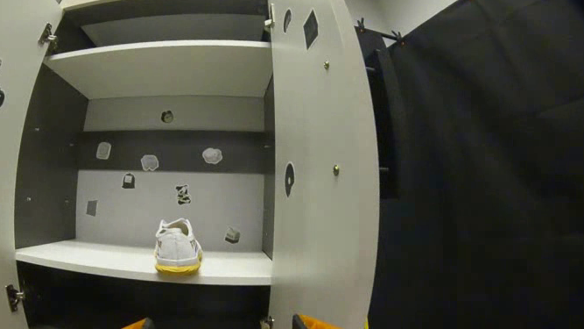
By what amount is the surface at <144, 246> deeper than the surface at <353, 123>? [centimeters] Roughly is fine. Tell me briefly.
Something like 41 centimetres.
By what amount is the surface at <158, 0> deeper than the surface at <3, 210>? [centimeters] Roughly is fine. Tell me briefly.
Something like 19 centimetres.
By what amount is the surface at <4, 268> deeper than the surface at <352, 196>? [centimeters] Roughly is fine. Tell me briefly.
Something like 6 centimetres.
please estimate depth for the surface at <323, 254>
[centimeters] Roughly is fine. Answer in a sentence.
It's roughly 22 centimetres from the lens.
Q: distance between the surface at <352, 196> and the surface at <158, 0>? [centimeters] Roughly is fine. Answer in a sentence.
My estimate is 59 centimetres.
